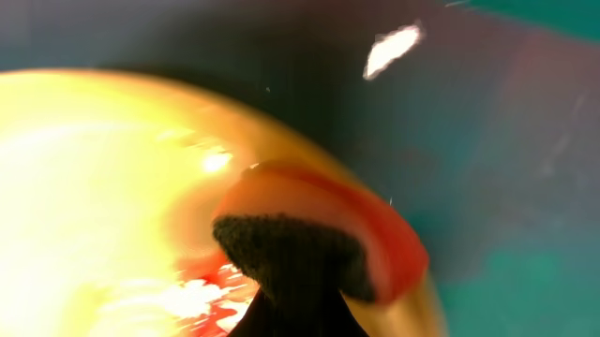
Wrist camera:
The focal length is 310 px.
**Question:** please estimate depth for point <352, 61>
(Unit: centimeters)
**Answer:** 8.4

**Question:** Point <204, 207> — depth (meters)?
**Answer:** 0.092

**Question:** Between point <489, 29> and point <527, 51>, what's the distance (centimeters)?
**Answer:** 1.2

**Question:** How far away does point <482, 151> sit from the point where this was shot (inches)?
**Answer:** 3.5

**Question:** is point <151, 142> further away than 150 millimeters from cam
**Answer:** No

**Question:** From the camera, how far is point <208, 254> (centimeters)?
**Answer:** 9.8

